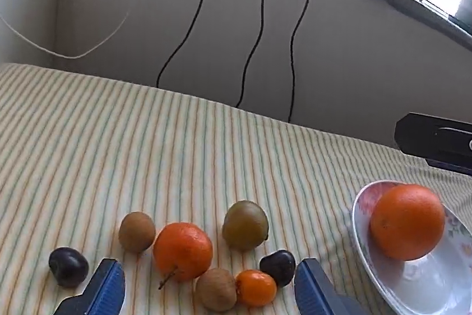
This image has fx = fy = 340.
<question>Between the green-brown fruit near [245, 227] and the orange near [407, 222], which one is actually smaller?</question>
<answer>green-brown fruit</answer>
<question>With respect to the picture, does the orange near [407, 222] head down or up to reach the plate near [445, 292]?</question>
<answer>down</answer>
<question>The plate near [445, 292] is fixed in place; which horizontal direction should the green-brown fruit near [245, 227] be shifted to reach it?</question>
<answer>right</answer>
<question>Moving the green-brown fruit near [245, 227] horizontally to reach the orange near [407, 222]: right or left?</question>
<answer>right</answer>
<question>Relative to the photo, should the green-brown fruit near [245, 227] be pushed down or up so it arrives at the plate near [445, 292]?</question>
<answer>down</answer>
